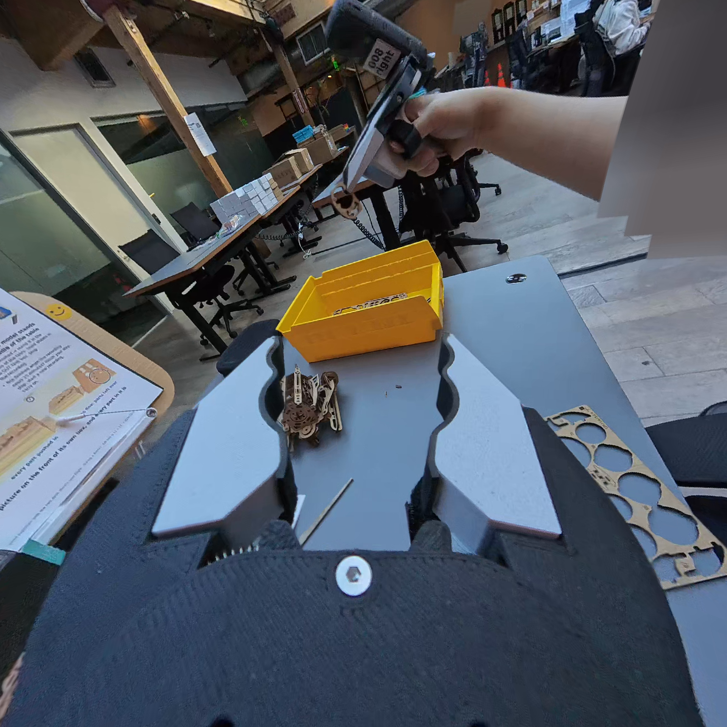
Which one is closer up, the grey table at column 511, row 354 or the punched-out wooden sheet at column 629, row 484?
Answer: the punched-out wooden sheet
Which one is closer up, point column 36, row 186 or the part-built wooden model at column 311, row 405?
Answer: the part-built wooden model at column 311, row 405
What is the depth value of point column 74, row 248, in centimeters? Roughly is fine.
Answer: approx. 363 centimeters
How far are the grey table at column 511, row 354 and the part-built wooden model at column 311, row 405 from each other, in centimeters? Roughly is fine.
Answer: approx. 30 centimeters
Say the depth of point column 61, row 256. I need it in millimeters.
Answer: approx. 3506 millimeters
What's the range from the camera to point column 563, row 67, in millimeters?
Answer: approx. 4684 millimeters
